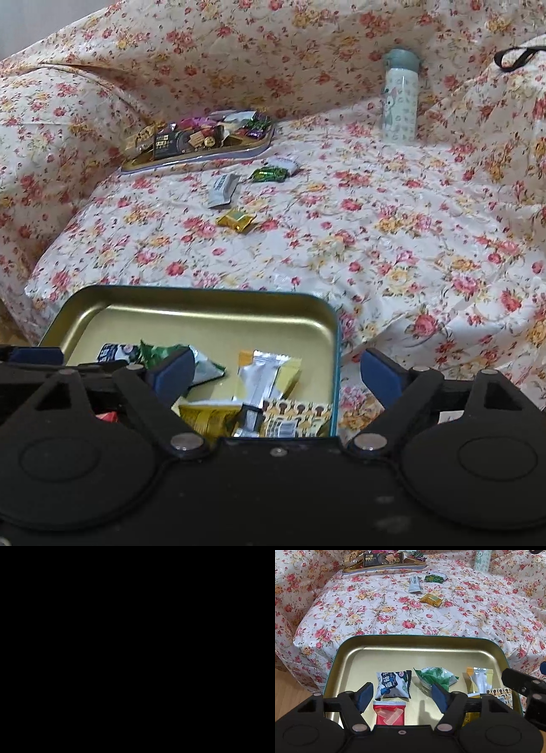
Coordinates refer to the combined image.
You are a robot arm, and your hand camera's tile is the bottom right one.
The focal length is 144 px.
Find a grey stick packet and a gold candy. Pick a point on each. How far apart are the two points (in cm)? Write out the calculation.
Grey stick packet: pixel (414, 584), depth: about 35.5 cm
Gold candy: pixel (431, 600), depth: about 32.4 cm
Difference in the image plane: about 6.8 cm
Depth difference = 35.5 - 32.4 = 3.1 cm
Straight-line distance = sqrt(difference in the image plane^2 + depth difference^2) = sqrt(6.8^2 + 3.1^2) = 7.5 cm
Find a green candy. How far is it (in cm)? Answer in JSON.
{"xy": [433, 578], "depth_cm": 39.2}
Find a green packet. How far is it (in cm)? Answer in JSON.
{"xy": [433, 679], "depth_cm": 20.9}
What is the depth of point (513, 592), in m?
0.385
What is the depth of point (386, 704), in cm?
20.7
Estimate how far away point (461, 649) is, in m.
0.271
